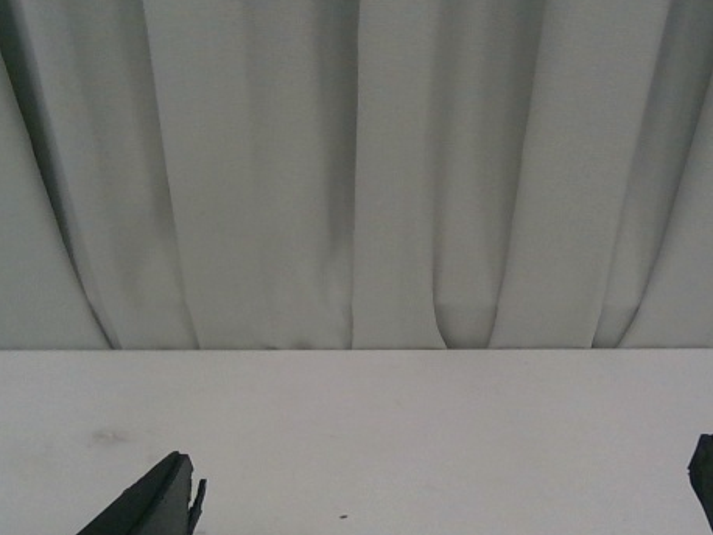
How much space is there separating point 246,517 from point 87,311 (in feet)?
0.87

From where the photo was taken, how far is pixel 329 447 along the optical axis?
1.540 feet

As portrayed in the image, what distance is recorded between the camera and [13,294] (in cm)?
55.2

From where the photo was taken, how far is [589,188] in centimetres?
46.3

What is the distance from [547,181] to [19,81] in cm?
39.3

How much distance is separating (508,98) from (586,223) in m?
0.11

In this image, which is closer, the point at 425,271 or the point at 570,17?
the point at 570,17

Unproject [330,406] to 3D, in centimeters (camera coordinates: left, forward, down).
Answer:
(2.2, 51.4, 11.7)

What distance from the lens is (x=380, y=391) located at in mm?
530

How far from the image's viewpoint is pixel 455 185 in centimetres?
48.8

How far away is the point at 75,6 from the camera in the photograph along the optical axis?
0.42m

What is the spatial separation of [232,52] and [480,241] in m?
0.24

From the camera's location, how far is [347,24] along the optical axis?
432 millimetres

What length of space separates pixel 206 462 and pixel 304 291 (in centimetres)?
16.4

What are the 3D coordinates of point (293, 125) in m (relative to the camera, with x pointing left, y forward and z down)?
(0.045, 0.457, -0.102)

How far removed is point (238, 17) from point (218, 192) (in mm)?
127

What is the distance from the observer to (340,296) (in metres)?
0.54

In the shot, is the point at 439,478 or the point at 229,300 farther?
the point at 229,300

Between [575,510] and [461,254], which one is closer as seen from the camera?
[575,510]

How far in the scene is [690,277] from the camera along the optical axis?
1.688 feet

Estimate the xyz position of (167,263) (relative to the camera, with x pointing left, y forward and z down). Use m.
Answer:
(0.162, 0.537, -0.003)
